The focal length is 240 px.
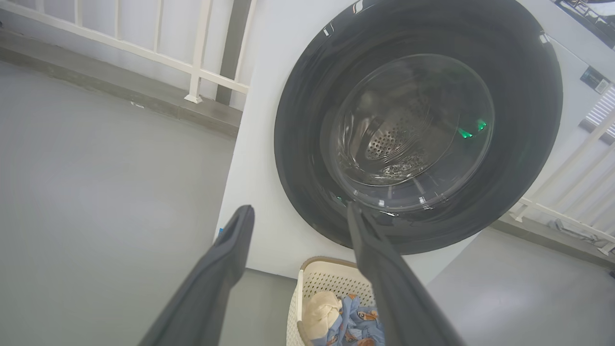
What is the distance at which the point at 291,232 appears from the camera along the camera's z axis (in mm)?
548

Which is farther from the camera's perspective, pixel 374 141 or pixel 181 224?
pixel 181 224

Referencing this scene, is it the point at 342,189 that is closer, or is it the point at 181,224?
the point at 342,189

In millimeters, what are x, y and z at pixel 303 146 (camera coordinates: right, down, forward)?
(-7, -70, 419)

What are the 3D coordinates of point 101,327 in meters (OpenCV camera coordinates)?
(-0.386, 0.262, 0.423)

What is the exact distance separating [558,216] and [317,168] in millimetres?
2134

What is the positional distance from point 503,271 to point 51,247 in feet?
5.574

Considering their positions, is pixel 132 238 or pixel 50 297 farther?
pixel 132 238

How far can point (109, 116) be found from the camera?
100.1 centimetres

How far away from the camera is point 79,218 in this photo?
57.6 centimetres

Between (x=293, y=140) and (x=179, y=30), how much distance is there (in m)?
1.146

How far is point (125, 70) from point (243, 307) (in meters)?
1.447

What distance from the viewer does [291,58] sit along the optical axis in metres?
0.362

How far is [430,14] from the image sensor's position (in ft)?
1.022

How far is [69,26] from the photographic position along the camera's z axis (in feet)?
3.434

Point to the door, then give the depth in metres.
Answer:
(308, 96), 0.375 metres

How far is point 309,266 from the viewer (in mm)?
564

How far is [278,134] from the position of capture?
1.310 feet
